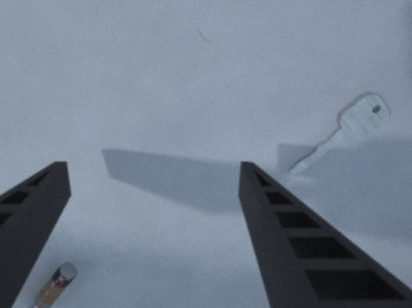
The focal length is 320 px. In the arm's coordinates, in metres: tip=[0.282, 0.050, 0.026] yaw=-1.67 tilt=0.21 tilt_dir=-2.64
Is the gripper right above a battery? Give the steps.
Battery: pixel (50, 291)
Where the gripper would land: (151, 146)
Error right in the picture ≈ -0.059 m
Error up in the picture ≈ -0.084 m
Picture right, in the arm's axes = (cos(yaw), sin(yaw)) = (cos(-1.67), sin(-1.67)) = (-0.099, -0.995)
Picture up, in the arm's axes = (-sin(yaw), cos(yaw)) = (0.995, -0.099)
Move = error right × picture right + error up × picture up = -0.059 × (-0.099, -0.995) + (-0.084) × (0.995, -0.099) = (-0.078, 0.067) m
Goal = tip + move = (0.282, 0.050) + (-0.078, 0.067) = (0.204, 0.117) m
Distance to move = √((-0.078)² + 0.067²) = 0.103 m
Lined up (within 0.02 m)? 0.103 ≥ 0.02, so no
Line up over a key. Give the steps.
Key: pixel (349, 125)
Where the gripper would land: (151, 146)
Error right in the picture ≈ 0.094 m
Error up in the picture ≈ 0.006 m
Picture right, in the arm's axes = (cos(yaw), sin(yaw)) = (cos(-1.67), sin(-1.67)) = (-0.099, -0.995)
Picture up, in the arm's axes = (-sin(yaw), cos(yaw)) = (0.995, -0.099)
Move = error right × picture right + error up × picture up = 0.094 × (-0.099, -0.995) + 0.006 × (0.995, -0.099) = (-0.003, -0.094) m
Goal = tip + move = (0.282, 0.050) + (-0.003, -0.094) = (0.279, -0.044) m
Distance to move = √((-0.003)² + (-0.094)²) = 0.094 m
Already lined up (within 0.02 m)? 0.094 ≥ 0.02, so no
